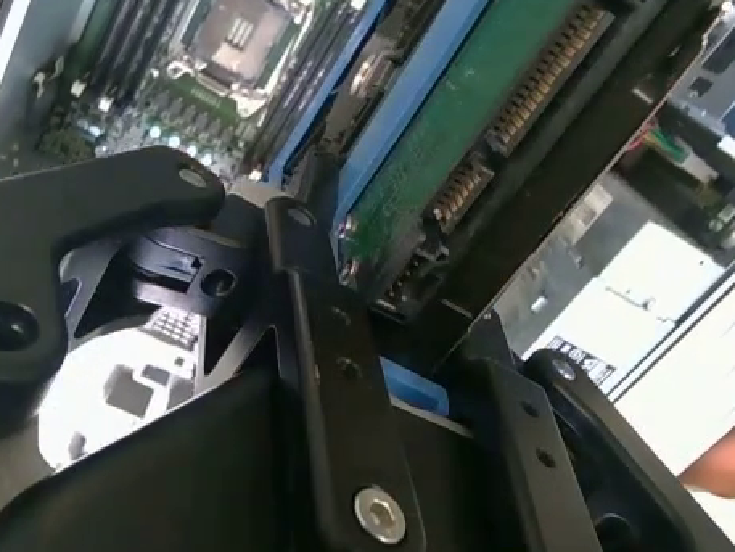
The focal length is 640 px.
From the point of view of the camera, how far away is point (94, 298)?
0.098 m

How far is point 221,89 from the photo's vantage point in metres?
0.446

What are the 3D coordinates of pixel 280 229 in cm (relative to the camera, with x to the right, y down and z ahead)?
(-1.5, -0.8, 10.9)

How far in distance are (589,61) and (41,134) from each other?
44.9 cm

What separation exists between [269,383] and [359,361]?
0.013 metres

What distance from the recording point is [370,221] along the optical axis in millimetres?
124

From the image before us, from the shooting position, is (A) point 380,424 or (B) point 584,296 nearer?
(A) point 380,424

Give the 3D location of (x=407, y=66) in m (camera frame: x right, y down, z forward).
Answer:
(0.009, -0.046, 0.138)

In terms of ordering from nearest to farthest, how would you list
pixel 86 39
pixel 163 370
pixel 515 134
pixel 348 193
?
pixel 515 134 < pixel 348 193 < pixel 86 39 < pixel 163 370

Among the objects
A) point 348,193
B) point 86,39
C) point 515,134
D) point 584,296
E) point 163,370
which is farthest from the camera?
point 163,370

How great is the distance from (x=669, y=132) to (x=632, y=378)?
0.164m

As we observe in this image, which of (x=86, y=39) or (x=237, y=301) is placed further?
(x=86, y=39)

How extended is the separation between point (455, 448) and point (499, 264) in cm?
3.1

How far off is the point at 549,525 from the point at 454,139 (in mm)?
62

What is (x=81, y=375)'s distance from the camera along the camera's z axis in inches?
23.58

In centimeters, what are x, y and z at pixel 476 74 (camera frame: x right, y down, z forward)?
(1.9, -3.5, 11.1)

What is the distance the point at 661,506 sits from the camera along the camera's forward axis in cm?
9.7

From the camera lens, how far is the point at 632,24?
0.297 feet

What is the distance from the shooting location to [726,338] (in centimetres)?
63.1

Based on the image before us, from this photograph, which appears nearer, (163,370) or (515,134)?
(515,134)

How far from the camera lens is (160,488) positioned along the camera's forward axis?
0.218ft

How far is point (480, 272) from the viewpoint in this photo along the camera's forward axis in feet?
0.359

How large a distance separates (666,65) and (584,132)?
0.048ft
